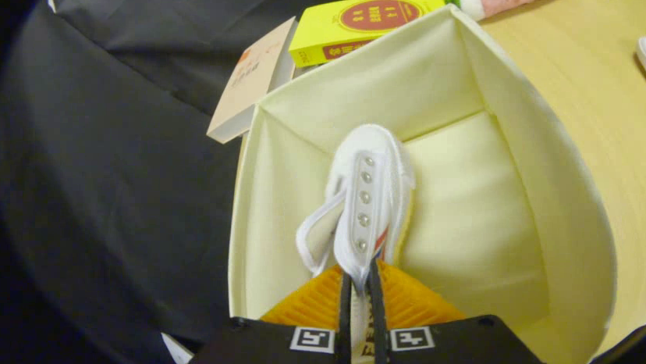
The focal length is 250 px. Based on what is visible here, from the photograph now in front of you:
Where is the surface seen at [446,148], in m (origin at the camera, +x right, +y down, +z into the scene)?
(0.117, -0.034, 0.217)

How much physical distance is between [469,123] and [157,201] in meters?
0.824

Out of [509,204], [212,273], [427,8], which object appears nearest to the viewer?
[509,204]

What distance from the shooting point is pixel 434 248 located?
0.195 meters

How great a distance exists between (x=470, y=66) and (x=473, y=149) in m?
0.092

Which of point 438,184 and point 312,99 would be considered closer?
point 312,99

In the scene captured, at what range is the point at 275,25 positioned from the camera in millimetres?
534

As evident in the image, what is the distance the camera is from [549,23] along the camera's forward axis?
0.186 meters

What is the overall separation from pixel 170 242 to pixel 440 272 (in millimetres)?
779

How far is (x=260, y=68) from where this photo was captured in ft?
1.215

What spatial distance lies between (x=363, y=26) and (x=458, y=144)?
0.806 ft

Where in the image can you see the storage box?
(548,194)

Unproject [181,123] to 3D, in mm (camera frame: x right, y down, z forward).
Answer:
(-493, -205, 735)

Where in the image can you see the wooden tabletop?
[609,100]

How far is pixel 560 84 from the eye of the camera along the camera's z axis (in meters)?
0.168

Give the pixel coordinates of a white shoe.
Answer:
(363, 201)

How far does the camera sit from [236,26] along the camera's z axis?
526 mm

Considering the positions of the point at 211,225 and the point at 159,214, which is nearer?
the point at 159,214

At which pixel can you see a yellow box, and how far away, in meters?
(360, 26), 0.295 meters

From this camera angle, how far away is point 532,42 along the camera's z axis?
20.4 centimetres

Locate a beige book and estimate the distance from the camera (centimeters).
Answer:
(250, 88), 35.0 centimeters

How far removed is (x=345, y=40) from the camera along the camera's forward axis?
0.290 metres
